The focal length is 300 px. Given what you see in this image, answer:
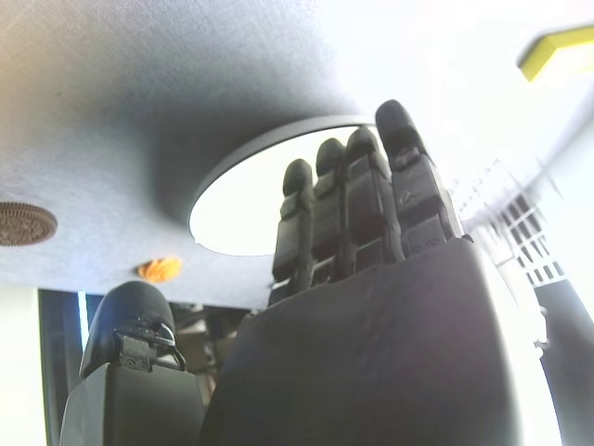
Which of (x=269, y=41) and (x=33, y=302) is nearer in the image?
(x=269, y=41)

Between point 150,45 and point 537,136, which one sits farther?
point 537,136

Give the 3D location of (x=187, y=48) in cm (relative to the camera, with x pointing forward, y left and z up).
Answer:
(13.7, 5.9, 8.5)

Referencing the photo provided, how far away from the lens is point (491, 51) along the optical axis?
0.217 metres

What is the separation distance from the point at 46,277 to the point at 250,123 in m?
0.242

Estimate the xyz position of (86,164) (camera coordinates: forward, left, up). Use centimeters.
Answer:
(17.5, 13.3, 4.2)

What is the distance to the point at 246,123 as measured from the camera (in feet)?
0.628

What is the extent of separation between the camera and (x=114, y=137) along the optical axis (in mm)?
164

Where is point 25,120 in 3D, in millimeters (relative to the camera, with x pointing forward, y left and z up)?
(137, 135, 54)

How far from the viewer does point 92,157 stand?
6.76 inches

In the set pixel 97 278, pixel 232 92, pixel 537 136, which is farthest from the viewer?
pixel 537 136

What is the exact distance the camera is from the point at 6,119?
133 mm

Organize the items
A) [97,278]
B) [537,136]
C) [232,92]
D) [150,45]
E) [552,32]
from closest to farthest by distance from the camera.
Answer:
[150,45]
[232,92]
[552,32]
[97,278]
[537,136]

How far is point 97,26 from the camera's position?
0.115 meters

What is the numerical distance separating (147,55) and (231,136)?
6.9 cm

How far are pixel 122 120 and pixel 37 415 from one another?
19.90 inches

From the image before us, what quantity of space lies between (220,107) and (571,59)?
10.34 inches

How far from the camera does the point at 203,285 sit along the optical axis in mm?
451

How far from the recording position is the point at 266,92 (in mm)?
176

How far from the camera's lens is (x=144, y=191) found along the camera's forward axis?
215 mm

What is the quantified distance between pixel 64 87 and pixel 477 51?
0.805ft

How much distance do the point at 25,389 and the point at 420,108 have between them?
62.7 cm

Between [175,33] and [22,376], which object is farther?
[22,376]
